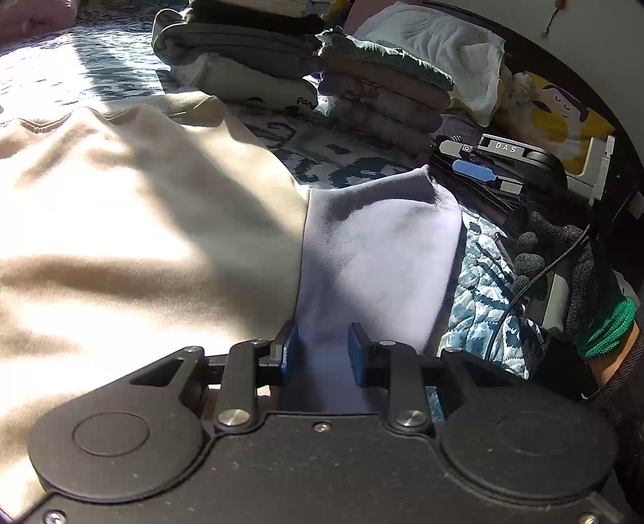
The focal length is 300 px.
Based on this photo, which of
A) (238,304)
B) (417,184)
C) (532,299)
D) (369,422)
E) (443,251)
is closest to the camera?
(369,422)

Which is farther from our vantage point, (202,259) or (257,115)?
(257,115)

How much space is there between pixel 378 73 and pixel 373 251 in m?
0.353

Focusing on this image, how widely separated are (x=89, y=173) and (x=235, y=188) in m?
0.114

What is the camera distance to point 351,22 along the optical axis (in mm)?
1107

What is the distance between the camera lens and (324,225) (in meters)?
0.218

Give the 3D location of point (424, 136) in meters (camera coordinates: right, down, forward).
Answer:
(0.183, -0.223, 0.487)

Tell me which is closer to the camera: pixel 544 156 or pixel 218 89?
pixel 544 156

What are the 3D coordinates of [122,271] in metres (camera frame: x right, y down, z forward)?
(-0.102, 0.006, 0.127)

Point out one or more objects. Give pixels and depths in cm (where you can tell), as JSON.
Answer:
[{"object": "green cuff", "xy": [609, 328]}, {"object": "cream sweatshirt", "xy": [141, 242], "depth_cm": 14.6}, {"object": "ribbed cuff", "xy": [439, 194]}]

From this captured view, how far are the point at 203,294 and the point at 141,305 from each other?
1.31 inches

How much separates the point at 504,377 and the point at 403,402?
0.107 feet

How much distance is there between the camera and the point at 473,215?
41.4cm

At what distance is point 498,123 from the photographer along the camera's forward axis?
708 millimetres

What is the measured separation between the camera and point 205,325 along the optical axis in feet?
0.438

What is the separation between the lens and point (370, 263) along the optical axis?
22.3cm

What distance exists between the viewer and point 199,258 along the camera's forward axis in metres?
0.158

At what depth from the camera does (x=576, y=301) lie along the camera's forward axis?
177 millimetres
